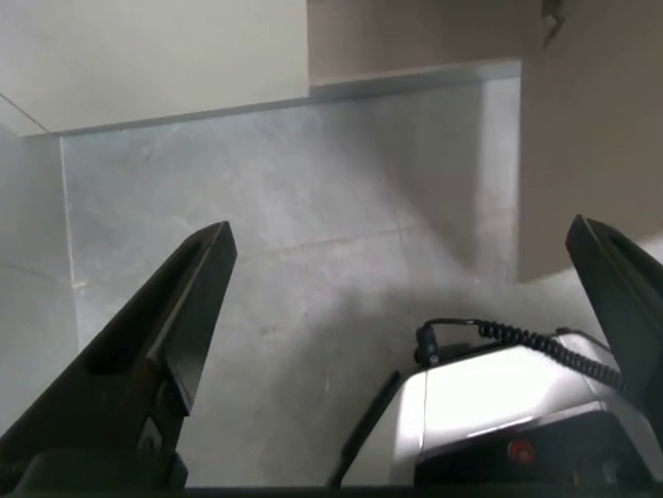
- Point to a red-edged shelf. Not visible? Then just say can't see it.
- can't see it
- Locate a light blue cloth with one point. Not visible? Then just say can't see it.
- can't see it
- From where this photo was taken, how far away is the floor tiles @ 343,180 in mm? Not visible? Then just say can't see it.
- Approximately 822 mm.
